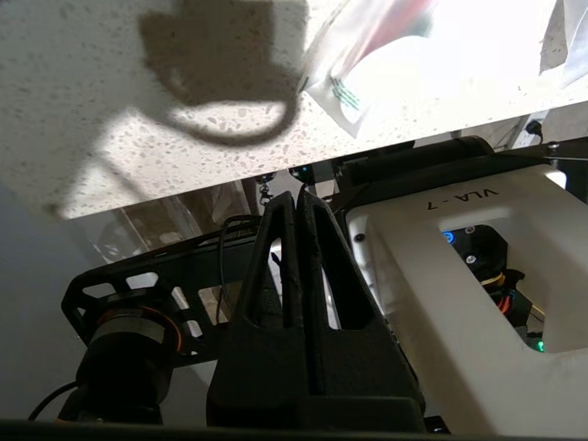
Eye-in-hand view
Q: Taking depth into account, what's the distance between the pouch at pixel (363, 64) and pixel (404, 247)?
A: 15.6 cm
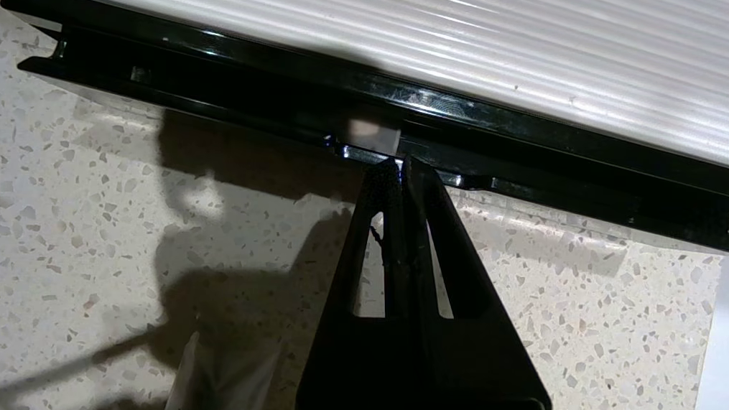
Q: Taking depth into account, what's the distance between pixel (359, 118) and the ribbed white top panel at pixel (448, 25)?
A: 3.3 cm
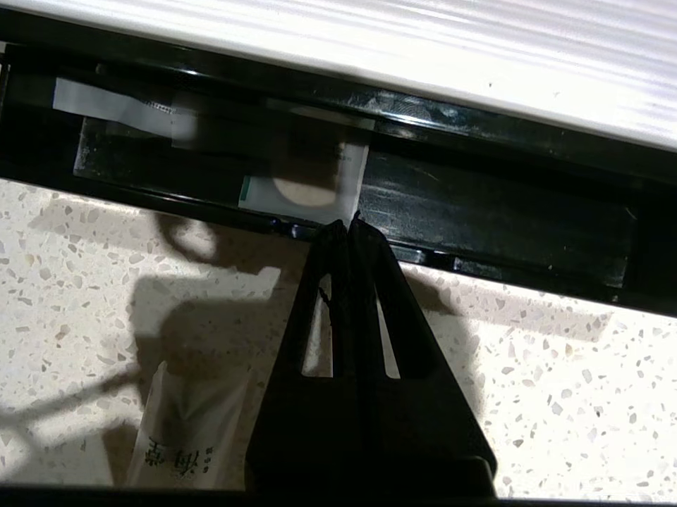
Q: Taking depth into account, what's the distance between the white packet at pixel (183, 429) and the green label at pixel (245, 191)?
A: 8.0 cm
